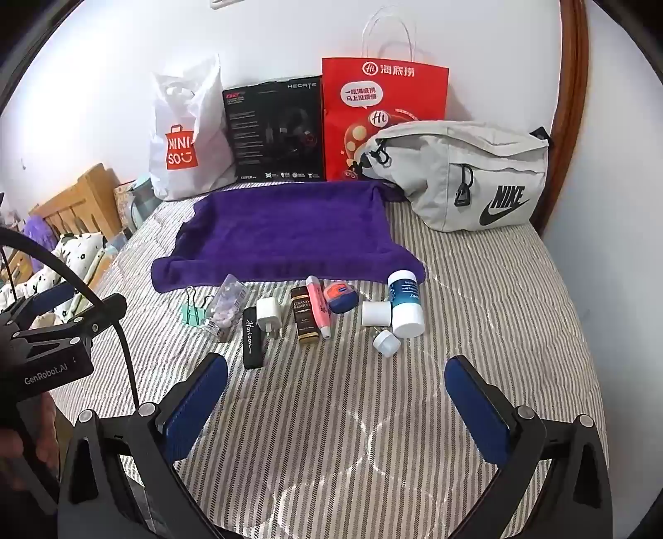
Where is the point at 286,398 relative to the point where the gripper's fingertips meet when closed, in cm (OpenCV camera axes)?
(-5.1, 8.1, 10.6)

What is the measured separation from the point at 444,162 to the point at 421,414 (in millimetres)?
330

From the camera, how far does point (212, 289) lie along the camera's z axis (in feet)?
1.097

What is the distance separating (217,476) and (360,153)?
53.8 cm

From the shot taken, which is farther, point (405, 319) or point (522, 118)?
point (522, 118)

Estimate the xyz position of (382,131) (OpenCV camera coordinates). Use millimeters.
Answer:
(75, -246, 361)

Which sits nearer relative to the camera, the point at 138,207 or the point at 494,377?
the point at 494,377

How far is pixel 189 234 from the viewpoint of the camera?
37.4cm

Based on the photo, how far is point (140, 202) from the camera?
1.724 ft

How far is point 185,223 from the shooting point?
374mm

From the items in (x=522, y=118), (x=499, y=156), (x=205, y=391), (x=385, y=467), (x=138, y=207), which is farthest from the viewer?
(x=138, y=207)

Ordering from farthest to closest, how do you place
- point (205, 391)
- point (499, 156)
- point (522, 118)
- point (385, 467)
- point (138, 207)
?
1. point (138, 207)
2. point (522, 118)
3. point (499, 156)
4. point (385, 467)
5. point (205, 391)

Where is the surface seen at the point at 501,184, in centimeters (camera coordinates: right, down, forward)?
(27.3, -16.3, 33.7)

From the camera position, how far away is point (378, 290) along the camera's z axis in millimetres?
325

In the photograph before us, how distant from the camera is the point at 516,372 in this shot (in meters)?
0.236

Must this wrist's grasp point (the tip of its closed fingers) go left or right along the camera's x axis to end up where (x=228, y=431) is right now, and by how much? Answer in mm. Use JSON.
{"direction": "left", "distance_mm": 111}

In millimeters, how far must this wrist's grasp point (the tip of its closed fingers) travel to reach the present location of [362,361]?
144

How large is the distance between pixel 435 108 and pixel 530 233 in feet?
1.032

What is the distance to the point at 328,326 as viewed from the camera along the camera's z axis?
284 millimetres

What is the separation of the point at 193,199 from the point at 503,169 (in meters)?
0.660

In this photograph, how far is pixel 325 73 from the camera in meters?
0.334

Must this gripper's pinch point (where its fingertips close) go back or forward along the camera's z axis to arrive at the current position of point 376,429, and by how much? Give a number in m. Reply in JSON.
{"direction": "forward", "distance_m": 0.083}

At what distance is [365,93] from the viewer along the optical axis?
353 mm

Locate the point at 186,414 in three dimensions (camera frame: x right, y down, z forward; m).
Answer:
(-0.051, 0.045, 0.067)

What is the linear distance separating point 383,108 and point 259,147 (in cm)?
27.3

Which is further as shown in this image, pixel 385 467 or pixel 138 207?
pixel 138 207

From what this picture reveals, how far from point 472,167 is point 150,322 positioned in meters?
0.537
